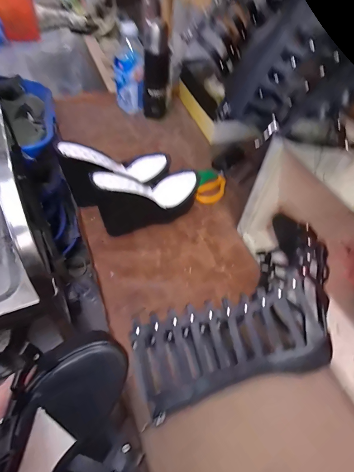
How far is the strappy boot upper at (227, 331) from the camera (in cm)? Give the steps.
Opposite edges: (131, 345), (328, 275)
Physical size: about 30.1 cm
Size in pixels = sqrt((328 - 131)^2 + (345 - 275)^2) = 209 px
Focal length: about 280 px
Distance from the camera = focal length * physical size / size in pixels = 280 * 30.1 / 209 = 40.3 cm
